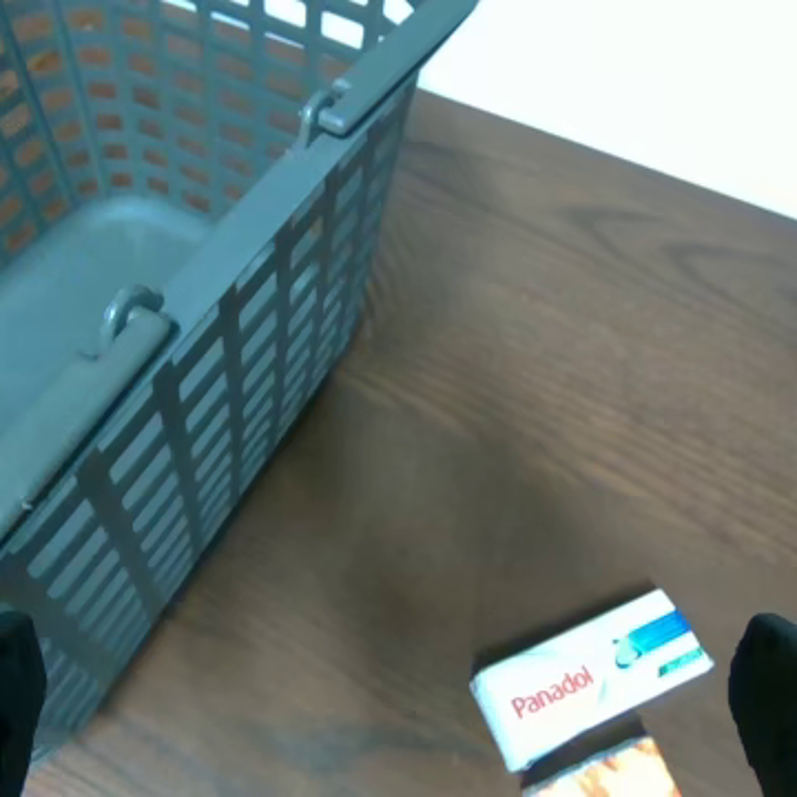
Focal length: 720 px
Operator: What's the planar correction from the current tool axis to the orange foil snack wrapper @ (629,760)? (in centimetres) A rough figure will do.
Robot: 13cm to the right, 26cm down
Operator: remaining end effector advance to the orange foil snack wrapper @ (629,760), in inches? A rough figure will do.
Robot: approximately 7in
